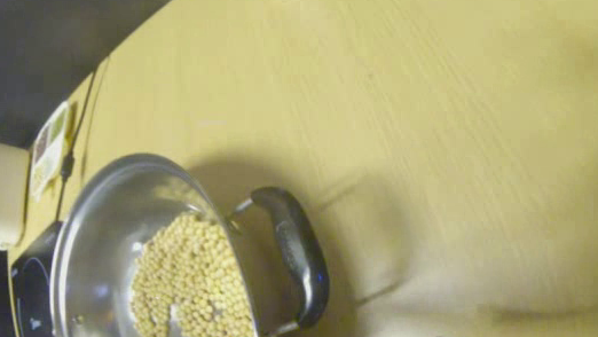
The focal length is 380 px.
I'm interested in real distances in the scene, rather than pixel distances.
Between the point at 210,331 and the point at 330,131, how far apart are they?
200mm

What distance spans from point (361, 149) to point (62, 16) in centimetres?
52.4

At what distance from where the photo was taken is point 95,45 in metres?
0.519

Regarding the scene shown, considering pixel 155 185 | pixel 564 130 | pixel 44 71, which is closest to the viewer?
pixel 564 130

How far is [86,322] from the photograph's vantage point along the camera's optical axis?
0.929ft

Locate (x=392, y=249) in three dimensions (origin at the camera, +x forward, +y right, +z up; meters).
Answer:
(0.207, 0.054, -0.053)

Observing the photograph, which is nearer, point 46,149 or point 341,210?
point 341,210

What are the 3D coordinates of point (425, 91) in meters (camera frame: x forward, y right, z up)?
(0.227, 0.081, 0.059)

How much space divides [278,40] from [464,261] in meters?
0.258

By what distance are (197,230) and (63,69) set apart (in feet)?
1.605

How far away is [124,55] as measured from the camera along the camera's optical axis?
0.509 meters

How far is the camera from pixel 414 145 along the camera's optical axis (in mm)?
220

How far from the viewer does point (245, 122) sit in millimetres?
306

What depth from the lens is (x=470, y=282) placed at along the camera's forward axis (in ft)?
0.579

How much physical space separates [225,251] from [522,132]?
0.228 m

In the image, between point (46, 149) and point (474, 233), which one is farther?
point (46, 149)

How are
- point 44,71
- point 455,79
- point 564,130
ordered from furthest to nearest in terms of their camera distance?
point 44,71, point 455,79, point 564,130

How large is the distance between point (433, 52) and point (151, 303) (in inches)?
13.23

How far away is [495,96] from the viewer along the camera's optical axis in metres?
0.200

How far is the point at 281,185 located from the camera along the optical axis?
0.267 m

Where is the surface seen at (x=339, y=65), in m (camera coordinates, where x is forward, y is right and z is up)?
(0.271, 0.029, 0.089)

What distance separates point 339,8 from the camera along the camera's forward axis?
29.3cm

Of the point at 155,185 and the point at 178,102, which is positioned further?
the point at 178,102
